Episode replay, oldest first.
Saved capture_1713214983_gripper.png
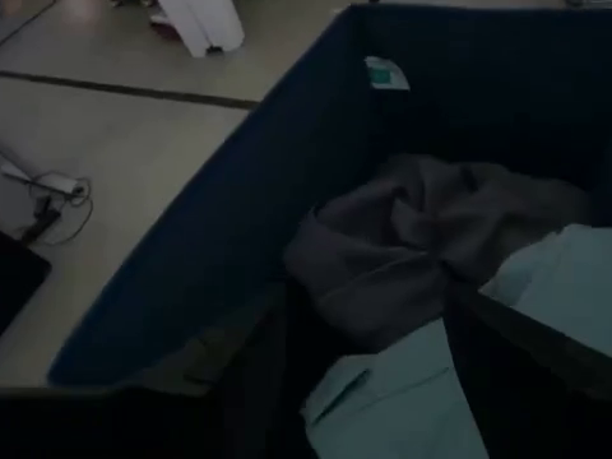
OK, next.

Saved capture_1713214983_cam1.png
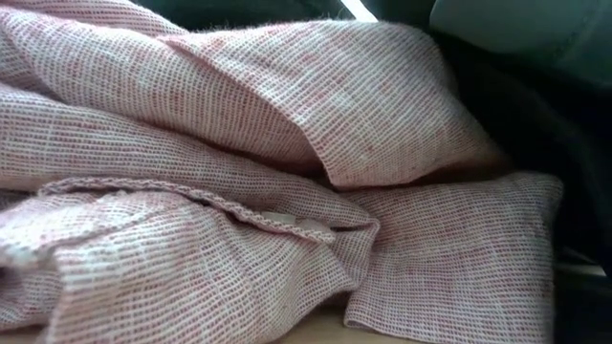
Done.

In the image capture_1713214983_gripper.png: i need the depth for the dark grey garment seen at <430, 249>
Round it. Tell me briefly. Roughly 1 foot from the viewpoint.
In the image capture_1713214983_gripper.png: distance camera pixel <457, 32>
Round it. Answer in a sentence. It's 1 foot away.
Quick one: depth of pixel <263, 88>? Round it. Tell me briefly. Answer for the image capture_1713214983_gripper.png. 7 feet from the camera.
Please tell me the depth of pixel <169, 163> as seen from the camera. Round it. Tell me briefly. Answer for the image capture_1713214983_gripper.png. Looks like 7 feet.
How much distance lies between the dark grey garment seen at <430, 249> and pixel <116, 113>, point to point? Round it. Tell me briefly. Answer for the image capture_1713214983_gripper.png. Approximately 9 feet.
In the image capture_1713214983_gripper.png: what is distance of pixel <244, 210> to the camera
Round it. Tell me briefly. 1 foot.
